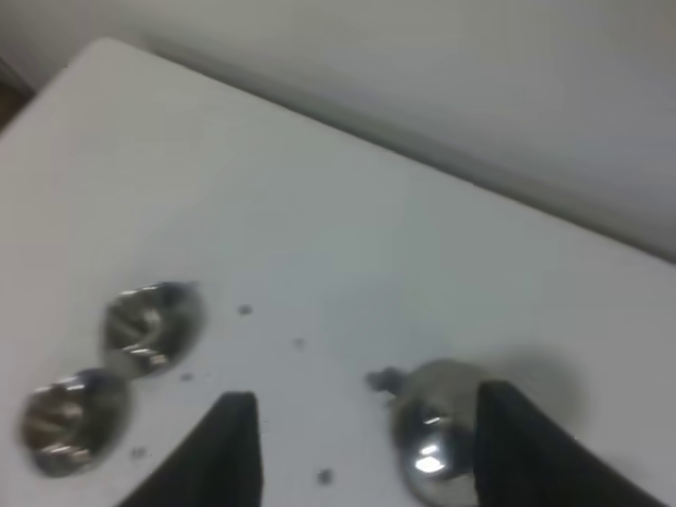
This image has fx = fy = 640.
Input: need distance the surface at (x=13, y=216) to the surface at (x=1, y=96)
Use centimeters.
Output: 58.7cm.
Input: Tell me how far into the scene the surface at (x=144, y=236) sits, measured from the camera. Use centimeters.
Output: 63.4cm.
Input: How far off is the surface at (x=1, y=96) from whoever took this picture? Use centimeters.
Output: 115.6cm.
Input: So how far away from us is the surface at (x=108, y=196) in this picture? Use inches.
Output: 26.3in.
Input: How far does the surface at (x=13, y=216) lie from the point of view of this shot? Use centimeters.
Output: 68.6cm.
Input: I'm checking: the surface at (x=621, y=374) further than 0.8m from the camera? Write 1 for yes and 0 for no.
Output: 0
